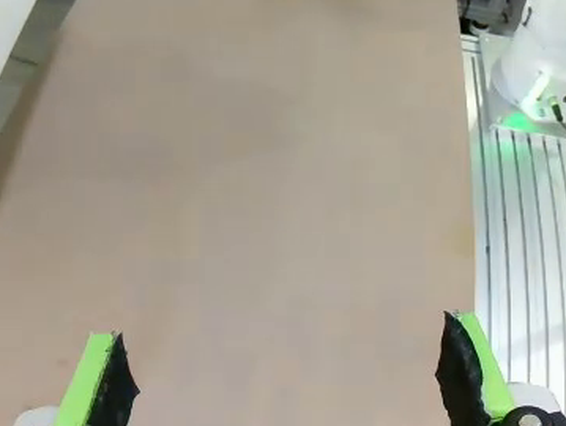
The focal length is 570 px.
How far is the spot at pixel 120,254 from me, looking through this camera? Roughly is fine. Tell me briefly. The camera sees the spot at pixel 120,254 at a depth of 0.60 meters.
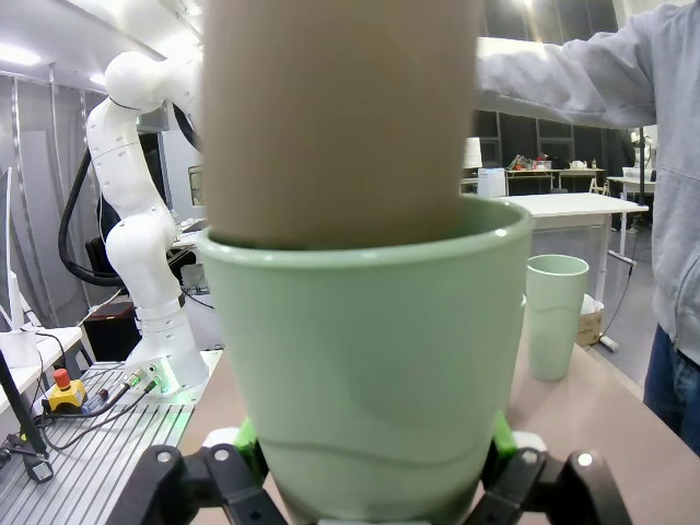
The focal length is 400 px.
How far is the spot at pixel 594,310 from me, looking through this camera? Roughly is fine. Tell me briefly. The camera sees the spot at pixel 594,310 at a depth of 2.10 meters.
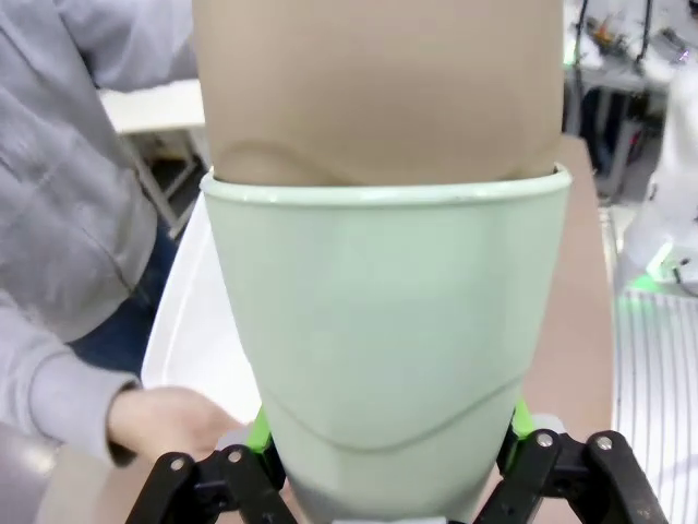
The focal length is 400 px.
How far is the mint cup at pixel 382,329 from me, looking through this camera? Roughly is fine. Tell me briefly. The camera sees the mint cup at pixel 382,329 at a depth of 0.06 meters.
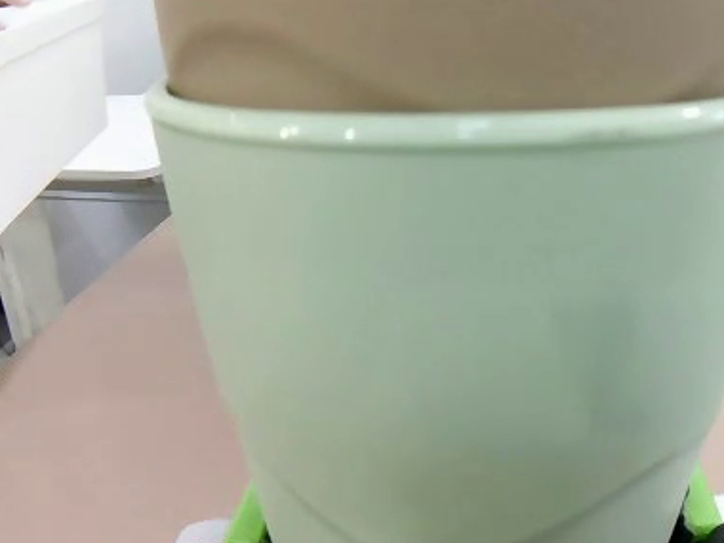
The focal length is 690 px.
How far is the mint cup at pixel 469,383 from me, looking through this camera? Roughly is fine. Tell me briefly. The camera sees the mint cup at pixel 469,383 at a depth of 0.07 meters.
